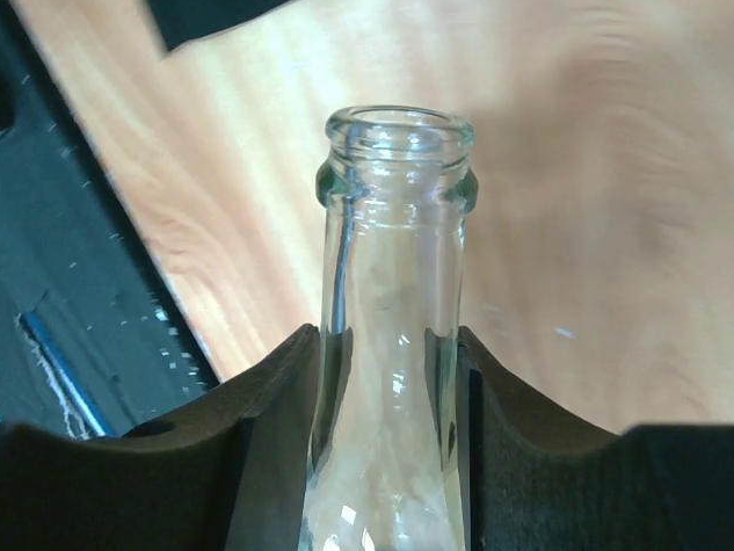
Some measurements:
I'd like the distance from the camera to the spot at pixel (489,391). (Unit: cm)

9.1 centimeters

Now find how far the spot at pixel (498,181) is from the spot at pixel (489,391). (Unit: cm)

8.0 centimeters

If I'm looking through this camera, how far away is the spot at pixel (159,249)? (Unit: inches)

7.7 inches

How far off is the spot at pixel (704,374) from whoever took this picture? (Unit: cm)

15.7 centimeters

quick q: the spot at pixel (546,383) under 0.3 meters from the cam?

Yep

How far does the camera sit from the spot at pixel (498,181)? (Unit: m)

0.151 meters

